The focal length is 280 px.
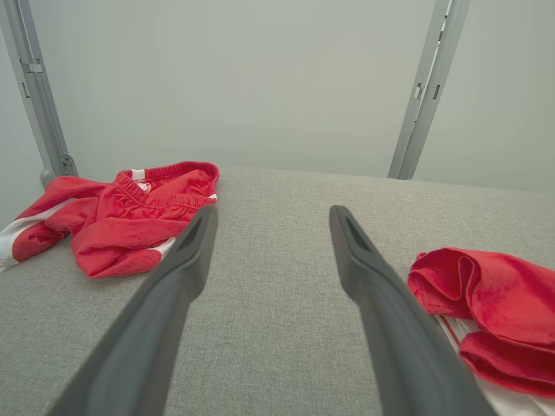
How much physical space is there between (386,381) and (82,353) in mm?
237

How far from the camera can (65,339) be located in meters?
0.215

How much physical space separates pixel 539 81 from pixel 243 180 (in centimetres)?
78.7

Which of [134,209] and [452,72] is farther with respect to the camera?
[452,72]

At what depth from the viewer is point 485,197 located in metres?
0.474

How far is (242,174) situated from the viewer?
479 mm

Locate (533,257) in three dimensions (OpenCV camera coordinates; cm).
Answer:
(29.3, 5.7, 33.1)

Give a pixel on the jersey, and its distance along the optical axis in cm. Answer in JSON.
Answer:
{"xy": [514, 306], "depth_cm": 23.8}

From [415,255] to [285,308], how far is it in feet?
0.538

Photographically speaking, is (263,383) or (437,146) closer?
(263,383)

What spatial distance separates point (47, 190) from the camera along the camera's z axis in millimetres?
299

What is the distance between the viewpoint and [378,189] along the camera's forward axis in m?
0.463

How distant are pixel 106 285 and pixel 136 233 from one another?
5.7 cm

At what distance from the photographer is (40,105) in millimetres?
667

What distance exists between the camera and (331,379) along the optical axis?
208 mm

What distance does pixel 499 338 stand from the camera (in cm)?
20.6

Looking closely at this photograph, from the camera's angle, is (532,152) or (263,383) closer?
(263,383)

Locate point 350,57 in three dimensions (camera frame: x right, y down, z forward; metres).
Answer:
(0.176, -0.363, 0.677)
